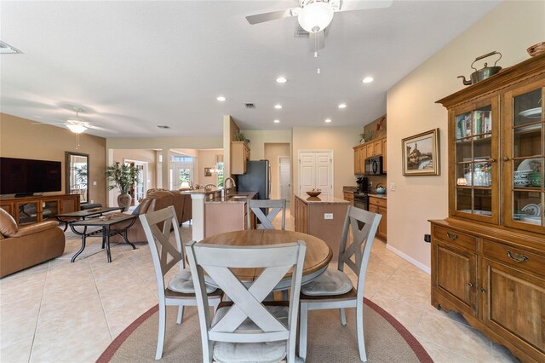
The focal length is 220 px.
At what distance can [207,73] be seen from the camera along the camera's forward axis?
9.96ft

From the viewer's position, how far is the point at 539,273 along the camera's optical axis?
126 centimetres

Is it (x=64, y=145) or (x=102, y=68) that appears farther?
(x=64, y=145)

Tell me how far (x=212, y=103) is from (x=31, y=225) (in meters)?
3.29

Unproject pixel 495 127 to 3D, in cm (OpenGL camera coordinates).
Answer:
(161, 39, -158)

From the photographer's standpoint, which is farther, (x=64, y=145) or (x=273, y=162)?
(x=273, y=162)

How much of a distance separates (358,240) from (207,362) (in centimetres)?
120

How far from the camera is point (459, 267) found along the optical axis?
177cm

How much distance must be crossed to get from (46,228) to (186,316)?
276 cm

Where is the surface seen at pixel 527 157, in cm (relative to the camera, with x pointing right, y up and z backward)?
(165, 16, -142)

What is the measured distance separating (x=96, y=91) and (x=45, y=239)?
7.82ft

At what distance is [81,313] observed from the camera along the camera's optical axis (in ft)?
6.61

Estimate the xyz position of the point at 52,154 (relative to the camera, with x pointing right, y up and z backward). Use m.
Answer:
(-5.86, 0.71, -5.84)

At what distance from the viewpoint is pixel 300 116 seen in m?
5.15

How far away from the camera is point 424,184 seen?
2.83m

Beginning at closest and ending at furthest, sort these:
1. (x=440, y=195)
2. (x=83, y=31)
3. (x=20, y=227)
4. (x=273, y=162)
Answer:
(x=83, y=31), (x=440, y=195), (x=20, y=227), (x=273, y=162)

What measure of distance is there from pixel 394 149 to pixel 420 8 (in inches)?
78.3

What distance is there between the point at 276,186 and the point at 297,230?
4655 mm

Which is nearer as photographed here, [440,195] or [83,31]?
[83,31]

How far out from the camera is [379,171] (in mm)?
4621

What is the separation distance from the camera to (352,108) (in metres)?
4.57

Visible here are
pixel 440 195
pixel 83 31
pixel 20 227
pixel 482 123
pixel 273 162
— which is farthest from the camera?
pixel 273 162

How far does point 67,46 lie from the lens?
7.81 feet
